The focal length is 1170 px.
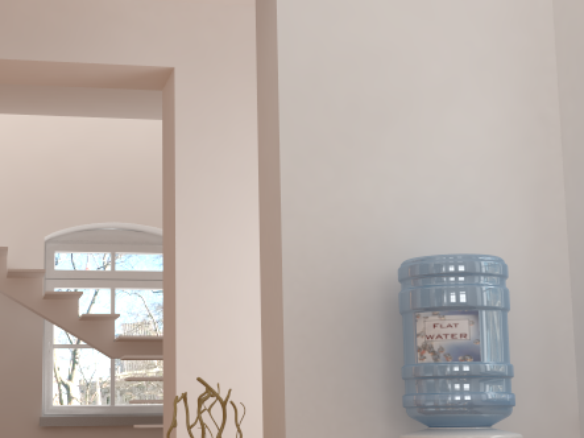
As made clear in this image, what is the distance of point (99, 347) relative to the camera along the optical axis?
9.65 meters

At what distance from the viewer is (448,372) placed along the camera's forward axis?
3.87m

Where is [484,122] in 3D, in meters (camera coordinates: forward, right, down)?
(4.52, 0.73, -0.37)

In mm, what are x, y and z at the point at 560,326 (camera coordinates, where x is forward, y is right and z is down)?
(4449, 1003, 402)

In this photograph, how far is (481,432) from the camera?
3863 mm

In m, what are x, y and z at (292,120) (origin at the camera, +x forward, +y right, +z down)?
(4.32, 0.00, -0.36)

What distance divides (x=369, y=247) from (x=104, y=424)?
20.9 feet

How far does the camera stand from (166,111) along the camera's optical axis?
23.2 feet

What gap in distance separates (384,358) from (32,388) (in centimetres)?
648

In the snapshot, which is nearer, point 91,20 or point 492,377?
point 492,377

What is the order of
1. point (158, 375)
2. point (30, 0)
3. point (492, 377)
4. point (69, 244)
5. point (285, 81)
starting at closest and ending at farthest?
point (492, 377), point (285, 81), point (30, 0), point (69, 244), point (158, 375)

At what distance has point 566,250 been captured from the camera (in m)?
4.51

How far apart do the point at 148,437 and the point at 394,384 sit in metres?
6.40

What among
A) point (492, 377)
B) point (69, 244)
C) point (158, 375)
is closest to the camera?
point (492, 377)

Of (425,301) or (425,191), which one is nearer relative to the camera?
(425,301)

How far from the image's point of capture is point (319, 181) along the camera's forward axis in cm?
431

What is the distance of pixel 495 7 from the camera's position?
15.1 feet

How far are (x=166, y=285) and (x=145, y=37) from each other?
4.81 feet

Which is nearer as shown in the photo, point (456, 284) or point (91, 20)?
point (456, 284)

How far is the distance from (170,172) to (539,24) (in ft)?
9.26

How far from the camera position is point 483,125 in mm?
4510

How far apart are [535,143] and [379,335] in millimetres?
990

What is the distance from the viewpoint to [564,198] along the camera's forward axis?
455 centimetres
